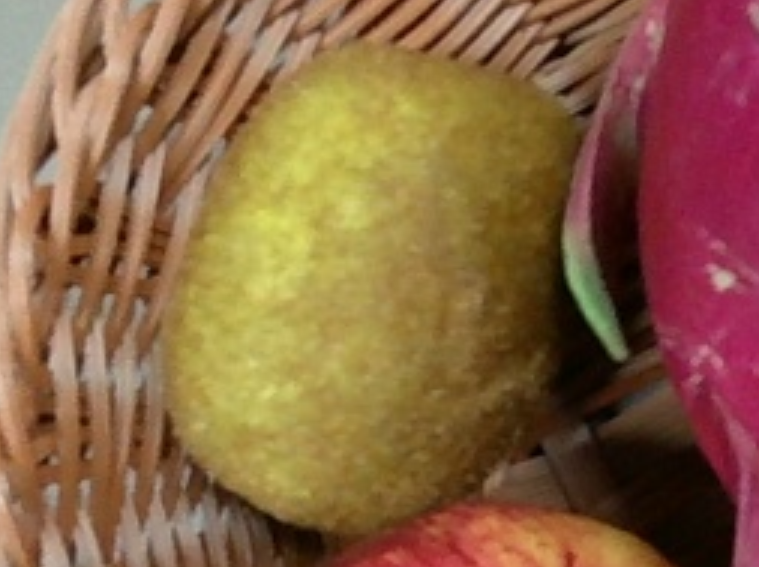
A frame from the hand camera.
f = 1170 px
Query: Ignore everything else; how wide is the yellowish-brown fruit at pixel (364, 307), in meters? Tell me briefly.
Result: Maybe 0.052 meters.
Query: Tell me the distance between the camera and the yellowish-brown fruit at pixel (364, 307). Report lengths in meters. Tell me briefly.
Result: Somewhere near 0.147 meters.
